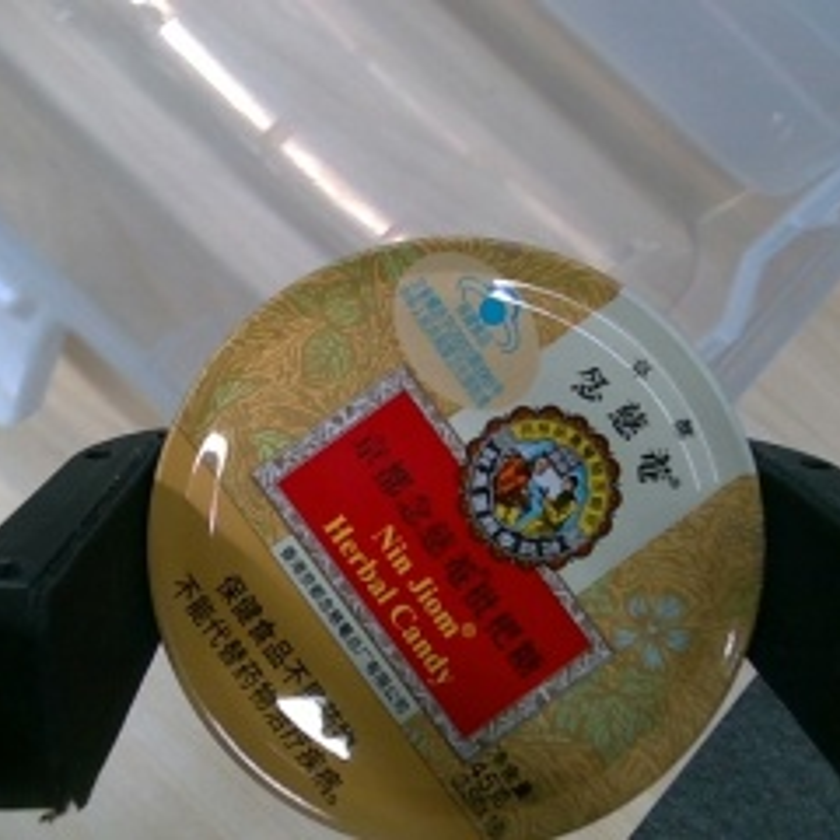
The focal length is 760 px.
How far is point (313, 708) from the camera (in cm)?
7.3
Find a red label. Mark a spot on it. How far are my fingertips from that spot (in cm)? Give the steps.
Where the fingertips would meet: at (425, 478), depth: about 11.2 cm
Red label: at (484, 631), depth: about 7.3 cm
Ahead = object depth - fingertip depth = 7.3 - 11.2 = -3.9 cm
Right of the fingertips: about 0.2 cm
Down from the fingertips: about 1.2 cm
Straight-line distance = sqrt(ahead^2 + right^2 + down^2) = sqrt((-3.9)^2 + 0.2^2 + 1.2^2) = 4.1 cm
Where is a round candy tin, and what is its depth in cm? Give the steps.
Pixel: (456, 540)
Edges: (152, 537), (761, 537)
Size in the image = 761 - 152 = 609 px
Physical size: about 5.9 cm
Distance from the camera = focal length * physical size / size in the image = 760 * 5.9 / 609 = 7.4 cm
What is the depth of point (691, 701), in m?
0.07
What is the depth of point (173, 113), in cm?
27.3
